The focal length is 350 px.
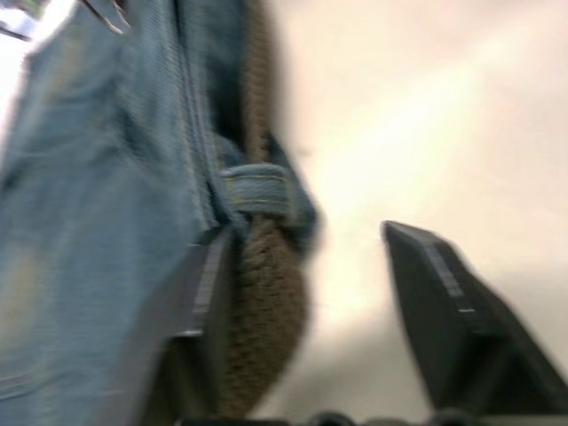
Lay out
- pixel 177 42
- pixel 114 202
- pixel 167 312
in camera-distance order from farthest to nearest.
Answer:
pixel 114 202 > pixel 177 42 > pixel 167 312

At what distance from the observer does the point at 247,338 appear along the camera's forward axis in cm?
8.9

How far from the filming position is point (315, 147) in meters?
0.130

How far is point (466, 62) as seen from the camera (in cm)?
10.8

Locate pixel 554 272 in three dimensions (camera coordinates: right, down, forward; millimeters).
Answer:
(63, 15, 82)

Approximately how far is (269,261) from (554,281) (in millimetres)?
68

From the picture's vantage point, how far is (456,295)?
0.067 m

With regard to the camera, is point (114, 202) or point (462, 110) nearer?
point (462, 110)

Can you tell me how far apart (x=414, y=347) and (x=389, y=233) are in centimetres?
2.9

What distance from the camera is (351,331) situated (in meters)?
0.102

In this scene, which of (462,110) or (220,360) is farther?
(462,110)

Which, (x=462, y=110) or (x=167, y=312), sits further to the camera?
(x=462, y=110)

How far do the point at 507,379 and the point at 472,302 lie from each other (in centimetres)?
1.4

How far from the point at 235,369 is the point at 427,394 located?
0.046 metres

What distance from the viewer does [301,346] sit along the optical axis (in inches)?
3.75

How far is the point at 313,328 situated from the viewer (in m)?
0.099

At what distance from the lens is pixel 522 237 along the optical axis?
0.286 ft

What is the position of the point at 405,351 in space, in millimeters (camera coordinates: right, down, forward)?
(32, 37, 91)

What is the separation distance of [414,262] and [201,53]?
95 mm

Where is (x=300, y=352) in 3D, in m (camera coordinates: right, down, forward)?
(0.004, 0.039, 0.095)

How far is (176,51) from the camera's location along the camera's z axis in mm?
120

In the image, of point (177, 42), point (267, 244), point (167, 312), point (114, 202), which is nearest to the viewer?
point (167, 312)
